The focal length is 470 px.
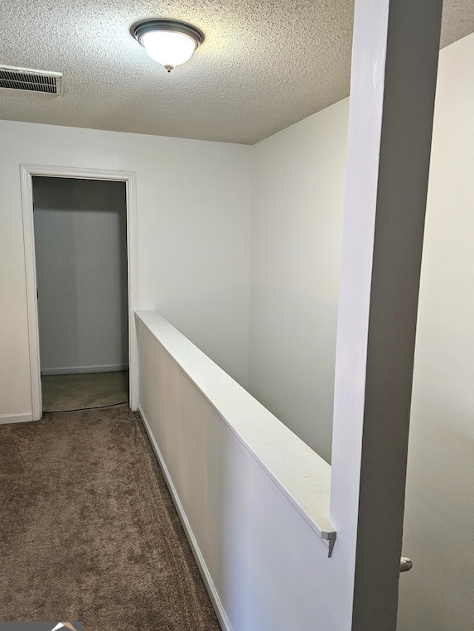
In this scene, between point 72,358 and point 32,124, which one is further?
point 72,358

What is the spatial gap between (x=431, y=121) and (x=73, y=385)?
4846 millimetres

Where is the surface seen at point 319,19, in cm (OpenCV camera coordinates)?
(34, -121, 186)

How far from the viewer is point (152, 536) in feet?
8.50

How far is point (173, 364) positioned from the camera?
2759mm

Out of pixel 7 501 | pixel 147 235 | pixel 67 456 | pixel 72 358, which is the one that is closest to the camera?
pixel 7 501

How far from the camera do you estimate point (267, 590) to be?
1508 mm

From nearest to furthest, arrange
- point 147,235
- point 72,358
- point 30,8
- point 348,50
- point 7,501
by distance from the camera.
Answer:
point 30,8
point 348,50
point 7,501
point 147,235
point 72,358

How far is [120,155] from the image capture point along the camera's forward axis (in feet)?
13.0

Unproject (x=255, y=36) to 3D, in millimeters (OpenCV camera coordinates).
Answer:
(83, -1243, 2042)

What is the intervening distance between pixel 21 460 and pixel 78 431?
57cm

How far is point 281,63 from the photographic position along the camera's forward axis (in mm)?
2338

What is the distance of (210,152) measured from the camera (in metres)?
4.24

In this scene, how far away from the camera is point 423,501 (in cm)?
224

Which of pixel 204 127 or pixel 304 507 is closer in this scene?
pixel 304 507

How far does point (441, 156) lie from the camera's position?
210cm

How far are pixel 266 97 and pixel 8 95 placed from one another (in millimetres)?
1647

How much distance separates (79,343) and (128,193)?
2.24m

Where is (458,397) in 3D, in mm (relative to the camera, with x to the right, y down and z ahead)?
(976, 359, 2048)

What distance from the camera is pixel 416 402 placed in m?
2.29

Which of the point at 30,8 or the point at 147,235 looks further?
the point at 147,235

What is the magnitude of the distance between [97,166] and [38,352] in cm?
168

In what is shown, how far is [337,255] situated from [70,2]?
197 centimetres
